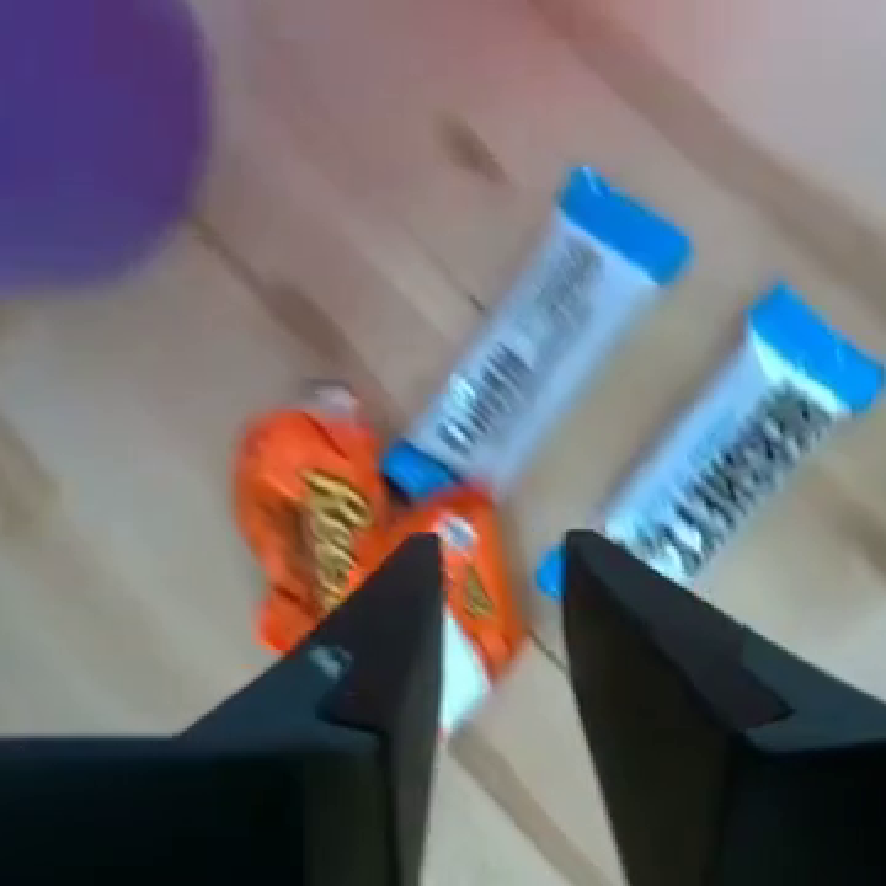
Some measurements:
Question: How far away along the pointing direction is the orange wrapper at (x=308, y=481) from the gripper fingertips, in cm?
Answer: About 10.0 cm along the axis.

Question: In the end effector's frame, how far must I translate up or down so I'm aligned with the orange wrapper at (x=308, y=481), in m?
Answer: Shift 0.030 m down.

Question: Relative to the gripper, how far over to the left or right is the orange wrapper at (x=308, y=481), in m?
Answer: Just about 0.046 m left.

